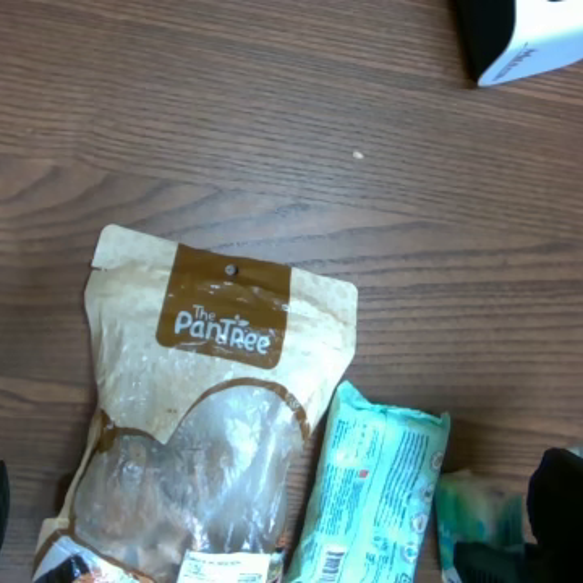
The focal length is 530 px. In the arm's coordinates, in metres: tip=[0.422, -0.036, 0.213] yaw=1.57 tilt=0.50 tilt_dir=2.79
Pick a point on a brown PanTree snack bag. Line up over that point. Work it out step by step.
Brown PanTree snack bag: pixel (225, 331)
Where the gripper would land: (184, 359)
Gap right in the image ≈ 0.023 m
Gap up in the image ≈ 0.015 m
Image right, in the arm's axes = (cos(yaw), sin(yaw)) = (cos(1.57), sin(1.57)) = (0.001, 1.000)
Image up, in the arm's axes = (-sin(yaw), cos(yaw)) = (-1.000, 0.001)
Move = gap right × image right + gap up × image up = 0.023 × (0.001, 1.000) + 0.015 × (-1.000, 0.001) = (-0.015, 0.023) m
Goal = tip + move = (0.422, -0.036) + (-0.015, 0.023) = (0.407, -0.013) m
Distance to move = √((-0.015)² + 0.023²) = 0.027 m
Lined up before moving (within 0.02 m)? 0.027 ≥ 0.02, so no
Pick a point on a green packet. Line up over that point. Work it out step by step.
Green packet: pixel (384, 446)
Where the gripper would land: (184, 359)
Gap right in the image ≈ 0.116 m
Gap up in the image ≈ -0.052 m
Image right, in the arm's axes = (cos(yaw), sin(yaw)) = (cos(1.57), sin(1.57)) = (0.001, 1.000)
Image up, in the arm's axes = (-sin(yaw), cos(yaw)) = (-1.000, 0.001)
Move = gap right × image right + gap up × image up = 0.116 × (0.001, 1.000) + (-0.052) × (-1.000, 0.001) = (0.052, 0.116) m
Goal = tip + move = (0.422, -0.036) + (0.052, 0.116) = (0.474, 0.080) m
Distance to move = √(0.052² + 0.116²) = 0.127 m
Lined up before moving (within 0.02 m)? 0.127 ≥ 0.02, so no
